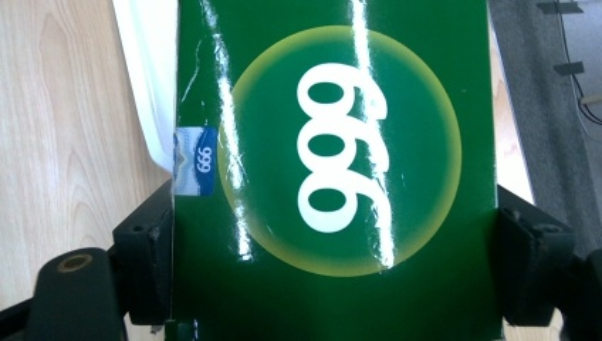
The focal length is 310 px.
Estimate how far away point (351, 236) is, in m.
0.073
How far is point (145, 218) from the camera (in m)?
0.069
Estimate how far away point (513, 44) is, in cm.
115.4
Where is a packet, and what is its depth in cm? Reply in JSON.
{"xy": [335, 181], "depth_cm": 7.4}
